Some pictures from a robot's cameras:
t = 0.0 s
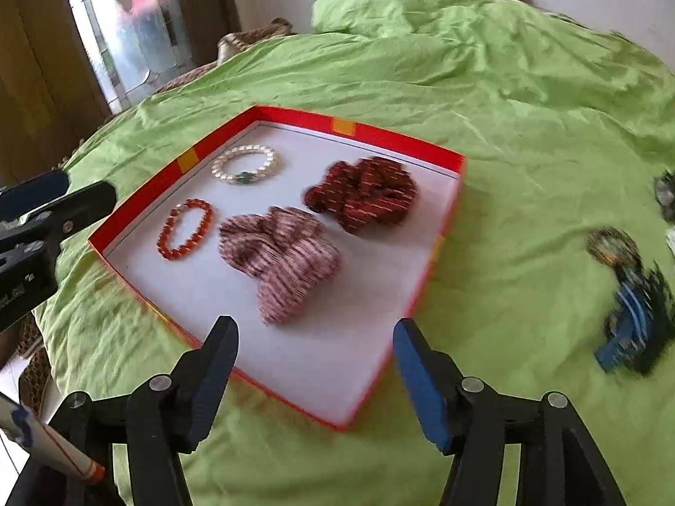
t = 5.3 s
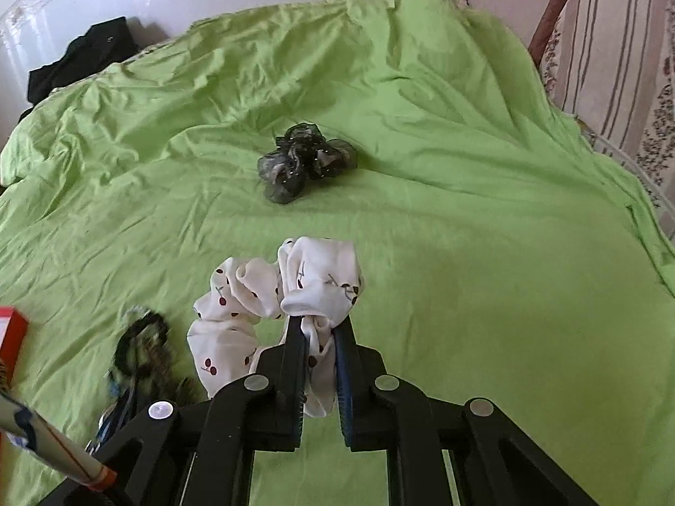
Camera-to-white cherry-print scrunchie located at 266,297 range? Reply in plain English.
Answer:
About 5.1 in from the camera.
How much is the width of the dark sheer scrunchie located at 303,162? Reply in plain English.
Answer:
That'd be about 3.9 in.
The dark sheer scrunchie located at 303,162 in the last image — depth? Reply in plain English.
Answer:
It's roughly 12.3 in from the lens.
